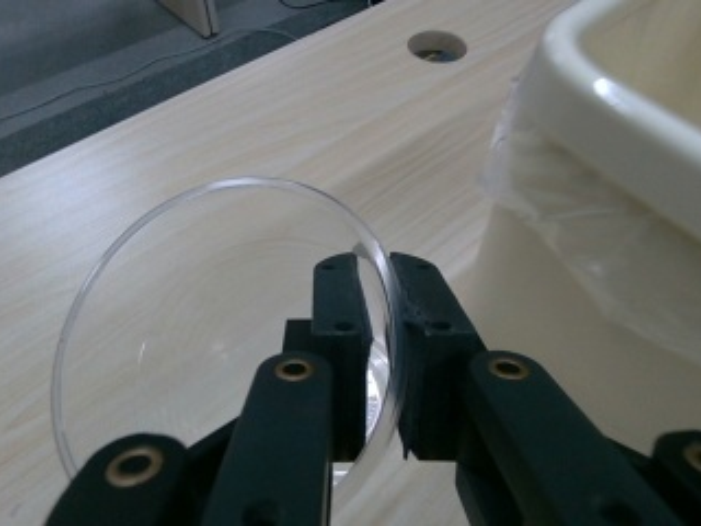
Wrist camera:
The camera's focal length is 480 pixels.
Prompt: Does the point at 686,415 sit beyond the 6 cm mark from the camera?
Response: Yep

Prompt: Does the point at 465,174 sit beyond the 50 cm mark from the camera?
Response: Nope

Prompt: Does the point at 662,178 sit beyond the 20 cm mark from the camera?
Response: Nope

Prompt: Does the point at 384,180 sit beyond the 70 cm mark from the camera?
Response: Nope

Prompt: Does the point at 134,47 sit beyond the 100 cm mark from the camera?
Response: Yep

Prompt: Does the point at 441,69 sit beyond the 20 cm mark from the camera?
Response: Yep

